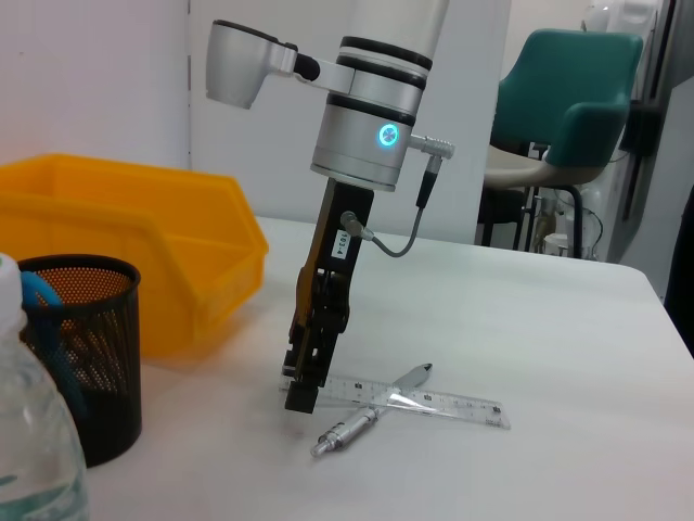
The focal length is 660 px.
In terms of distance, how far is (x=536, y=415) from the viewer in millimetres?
474

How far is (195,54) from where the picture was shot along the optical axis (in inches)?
34.59

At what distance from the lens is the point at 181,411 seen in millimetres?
446

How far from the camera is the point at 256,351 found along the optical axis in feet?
1.758

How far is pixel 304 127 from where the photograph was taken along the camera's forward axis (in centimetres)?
88.1

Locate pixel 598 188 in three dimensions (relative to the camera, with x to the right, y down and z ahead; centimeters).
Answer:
(74.7, -21.7, 192.0)

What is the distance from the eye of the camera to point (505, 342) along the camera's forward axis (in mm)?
583

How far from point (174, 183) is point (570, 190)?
1.189 metres

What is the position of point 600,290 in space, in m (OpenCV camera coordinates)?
(0.285, 0.030, 0.726)

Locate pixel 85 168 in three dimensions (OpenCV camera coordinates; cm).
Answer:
(-23.1, -8.6, 60.7)

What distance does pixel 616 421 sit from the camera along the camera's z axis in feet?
1.555

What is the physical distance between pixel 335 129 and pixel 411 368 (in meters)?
0.239

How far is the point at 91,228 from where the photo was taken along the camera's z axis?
1.556 ft

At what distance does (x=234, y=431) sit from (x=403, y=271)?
35.5 centimetres

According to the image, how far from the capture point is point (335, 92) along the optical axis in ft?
1.148

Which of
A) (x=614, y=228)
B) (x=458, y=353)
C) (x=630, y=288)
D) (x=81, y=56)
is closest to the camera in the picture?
(x=458, y=353)

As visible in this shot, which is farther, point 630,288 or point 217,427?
point 630,288

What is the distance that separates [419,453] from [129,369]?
0.609 ft

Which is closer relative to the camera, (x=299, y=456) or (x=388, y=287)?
(x=299, y=456)

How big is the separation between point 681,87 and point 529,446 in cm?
172.2

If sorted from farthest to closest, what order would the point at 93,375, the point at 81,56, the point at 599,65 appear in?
the point at 599,65
the point at 81,56
the point at 93,375

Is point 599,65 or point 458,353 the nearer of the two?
point 458,353

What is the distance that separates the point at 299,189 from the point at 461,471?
1.864ft
